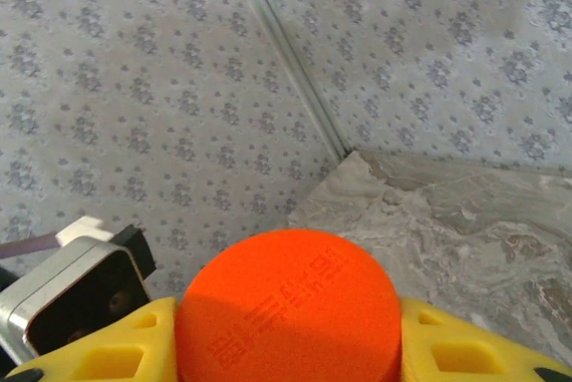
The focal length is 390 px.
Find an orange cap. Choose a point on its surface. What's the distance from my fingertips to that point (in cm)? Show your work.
Where the fingertips would meet: pixel (286, 326), depth ≈ 9.3 cm
Orange cap: pixel (288, 325), depth ≈ 7.9 cm
Forward = object depth − fingertip depth = 7.9 − 9.3 = -1.4 cm
Right of the fingertips ≈ 0.0 cm
Down from the fingertips ≈ -0.6 cm
Straight-line distance = √(forward² + right² + down²) = √((-1.4)² + 0.0² + (-0.6)²) = 1.5 cm
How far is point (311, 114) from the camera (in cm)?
88.6
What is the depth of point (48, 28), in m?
0.59
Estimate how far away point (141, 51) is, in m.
0.67
